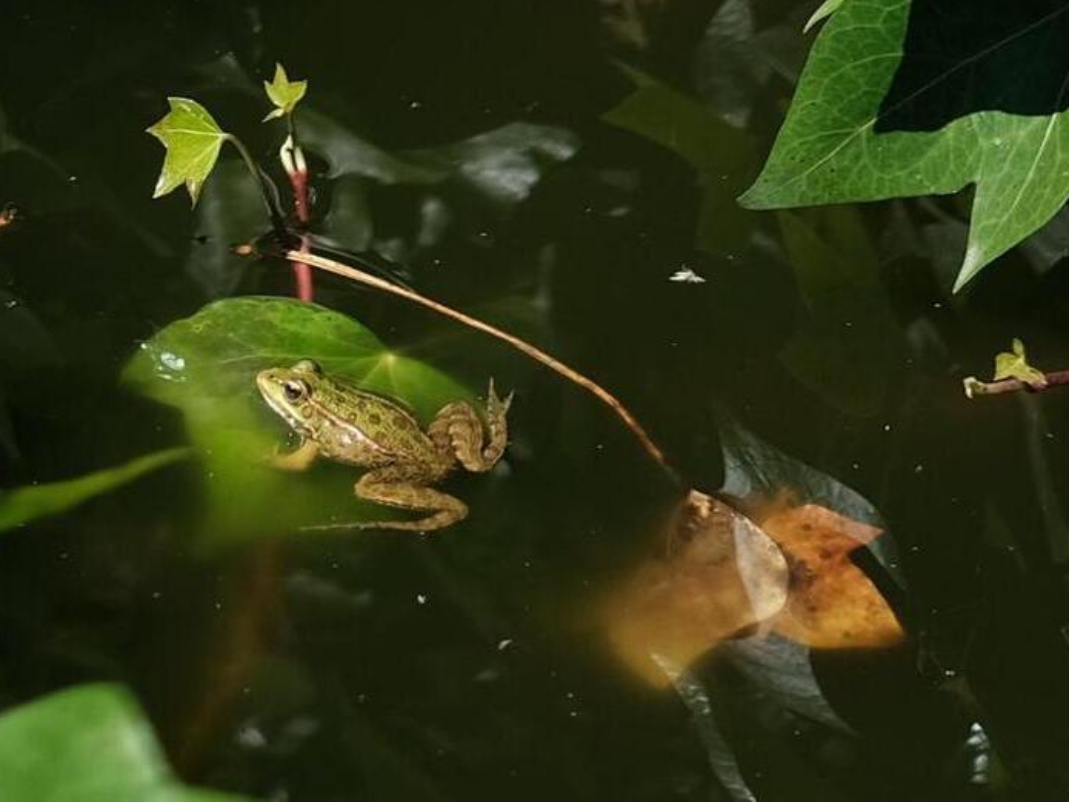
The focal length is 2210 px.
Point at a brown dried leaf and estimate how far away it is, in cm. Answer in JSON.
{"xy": [696, 590], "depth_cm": 49.0}
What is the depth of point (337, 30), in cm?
61.4
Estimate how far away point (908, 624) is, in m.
0.49
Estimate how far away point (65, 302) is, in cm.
53.4
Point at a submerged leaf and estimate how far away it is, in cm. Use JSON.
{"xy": [242, 417], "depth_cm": 52.0}
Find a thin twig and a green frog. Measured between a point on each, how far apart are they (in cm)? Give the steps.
Thin twig: at (497, 334), depth: about 53.2 cm
Green frog: at (385, 442), depth: about 51.9 cm
Offset across the image: about 3.7 cm
Depth offset = 53.2 - 51.9 = 1.3 cm
Total distance = sqrt(offset across the image^2 + depth offset^2) = sqrt(3.7^2 + 1.3^2) = 3.9 cm
